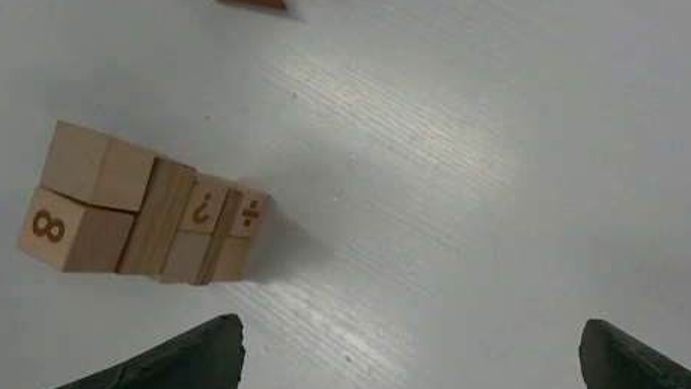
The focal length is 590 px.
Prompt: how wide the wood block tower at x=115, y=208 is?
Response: 5.8 centimetres

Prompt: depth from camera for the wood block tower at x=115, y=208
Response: 26.5 centimetres

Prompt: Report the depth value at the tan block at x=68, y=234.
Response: 24.9 centimetres

